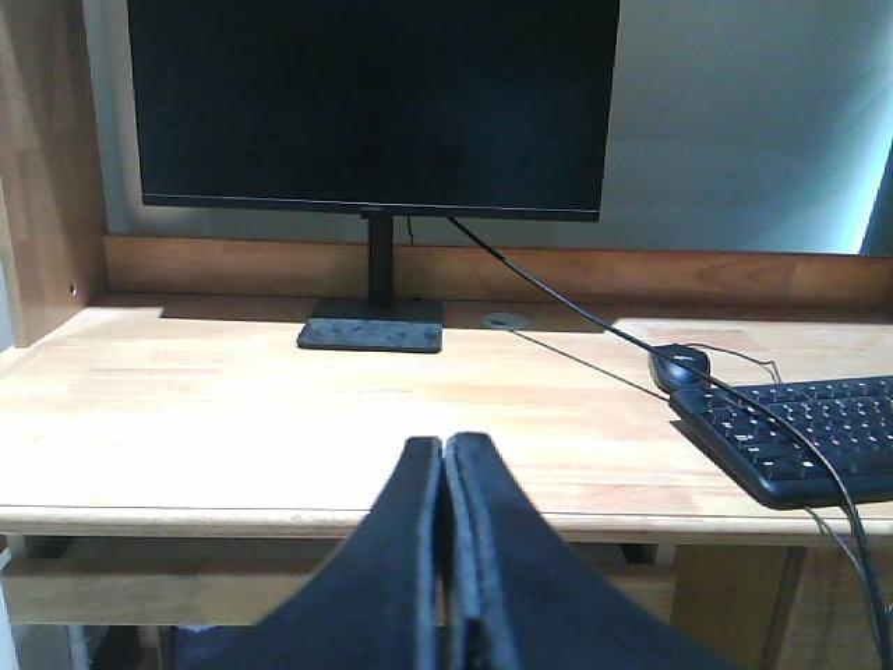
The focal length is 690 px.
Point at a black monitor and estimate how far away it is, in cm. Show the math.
Location: (370, 103)
Endpoints: (140, 175), (603, 175)
Size in pixels = 603 − 140 = 463 px
Physical size ≈ 52.9 cm
Depth = focal length × physical size / size in pixels = 690 × 52.9 / 463 = 78.8 cm
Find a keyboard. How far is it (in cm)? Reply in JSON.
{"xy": [836, 420], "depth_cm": 62.5}
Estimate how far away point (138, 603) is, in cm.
55.9
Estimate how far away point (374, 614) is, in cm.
6.6
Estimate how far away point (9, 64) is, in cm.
71.7
